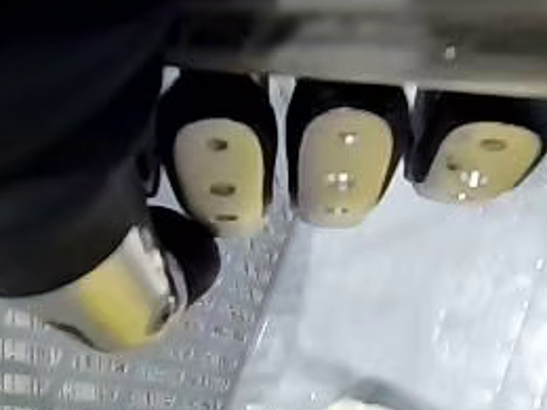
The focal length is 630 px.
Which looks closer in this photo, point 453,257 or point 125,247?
point 125,247

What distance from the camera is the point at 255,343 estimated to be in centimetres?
39.0

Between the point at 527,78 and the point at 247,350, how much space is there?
1.134ft

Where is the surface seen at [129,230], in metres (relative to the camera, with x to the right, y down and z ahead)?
(-0.020, 0.003, 0.086)

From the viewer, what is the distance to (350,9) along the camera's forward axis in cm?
6.3

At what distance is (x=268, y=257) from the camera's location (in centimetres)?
39.3

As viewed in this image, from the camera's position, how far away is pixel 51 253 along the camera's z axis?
0.08 m

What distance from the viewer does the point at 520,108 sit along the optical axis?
92 mm

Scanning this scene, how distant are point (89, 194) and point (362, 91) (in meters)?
0.04

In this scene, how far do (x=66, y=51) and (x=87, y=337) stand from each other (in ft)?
0.18

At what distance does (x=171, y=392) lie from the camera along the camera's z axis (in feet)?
1.15

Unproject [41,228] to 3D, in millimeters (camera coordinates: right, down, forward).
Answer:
(-27, 3, 72)

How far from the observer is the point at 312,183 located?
3.95 inches

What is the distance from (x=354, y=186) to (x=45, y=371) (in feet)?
0.77

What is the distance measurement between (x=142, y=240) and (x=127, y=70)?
0.03 metres

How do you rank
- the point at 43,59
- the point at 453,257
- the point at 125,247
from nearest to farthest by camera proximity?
the point at 43,59 → the point at 125,247 → the point at 453,257

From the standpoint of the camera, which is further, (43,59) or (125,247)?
(125,247)

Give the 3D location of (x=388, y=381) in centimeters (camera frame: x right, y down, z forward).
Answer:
(6.3, 9.8, 35.1)

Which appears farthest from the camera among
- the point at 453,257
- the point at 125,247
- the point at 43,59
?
the point at 453,257

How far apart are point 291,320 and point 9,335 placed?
176 millimetres

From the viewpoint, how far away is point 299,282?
1.300ft

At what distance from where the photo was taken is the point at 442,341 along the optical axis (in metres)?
0.35

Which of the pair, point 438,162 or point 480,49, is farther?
point 438,162
